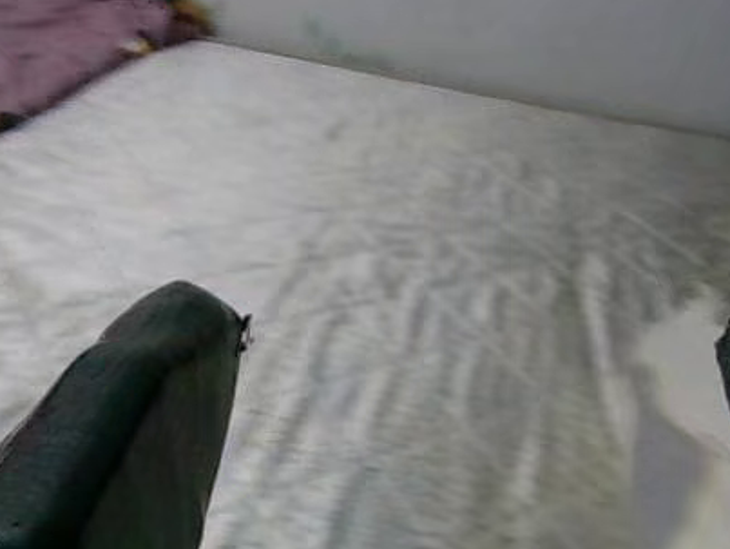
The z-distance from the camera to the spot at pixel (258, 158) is 1015mm.
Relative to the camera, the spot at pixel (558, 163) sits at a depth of 1086mm.
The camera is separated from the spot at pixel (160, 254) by 805mm.
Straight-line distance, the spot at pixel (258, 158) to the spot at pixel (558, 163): 436mm.
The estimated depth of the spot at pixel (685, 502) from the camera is 438mm.
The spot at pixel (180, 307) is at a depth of 88mm.
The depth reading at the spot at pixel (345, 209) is 921mm.
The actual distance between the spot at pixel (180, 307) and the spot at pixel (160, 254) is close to 744mm.
